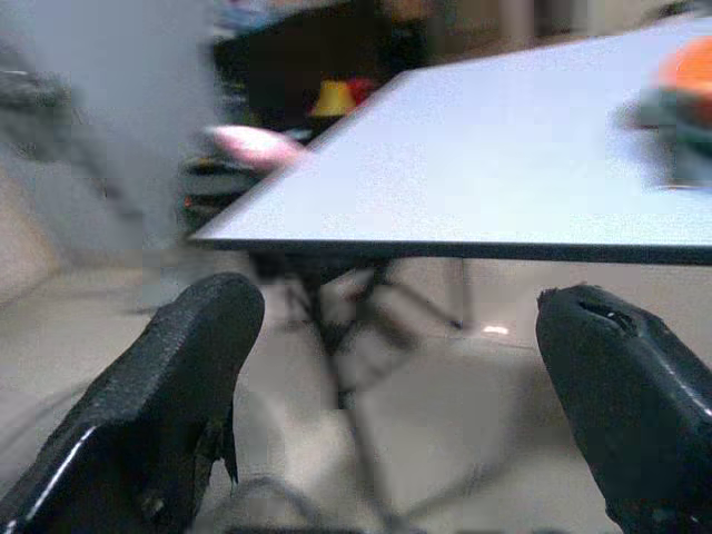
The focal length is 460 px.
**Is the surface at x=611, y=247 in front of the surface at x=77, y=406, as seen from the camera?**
No.

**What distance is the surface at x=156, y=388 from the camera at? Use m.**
0.06 metres.

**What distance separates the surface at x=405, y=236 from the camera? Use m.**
0.42 metres.

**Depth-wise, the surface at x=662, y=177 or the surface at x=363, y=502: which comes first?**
The surface at x=662, y=177.

